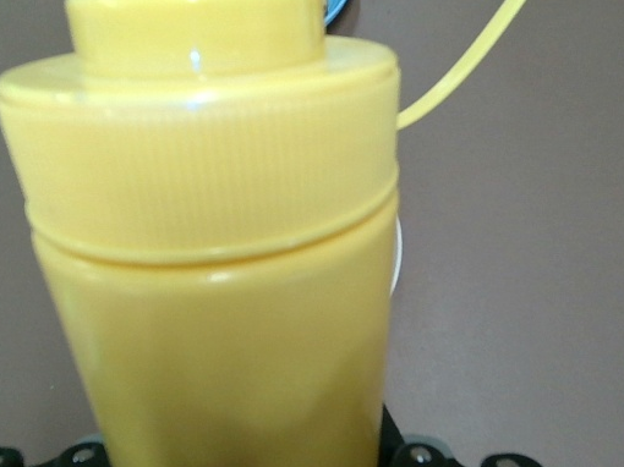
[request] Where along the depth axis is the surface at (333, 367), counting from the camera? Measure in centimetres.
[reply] About 7.9 centimetres
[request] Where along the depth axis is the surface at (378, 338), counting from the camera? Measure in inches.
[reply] About 7.2 inches
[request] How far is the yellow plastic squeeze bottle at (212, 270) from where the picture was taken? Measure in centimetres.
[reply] About 6.5 centimetres
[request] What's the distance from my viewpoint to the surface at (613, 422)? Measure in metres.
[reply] About 0.318 metres
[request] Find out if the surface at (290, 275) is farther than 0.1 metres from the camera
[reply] Nope
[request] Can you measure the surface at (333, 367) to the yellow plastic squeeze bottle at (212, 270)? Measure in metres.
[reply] About 0.028 metres
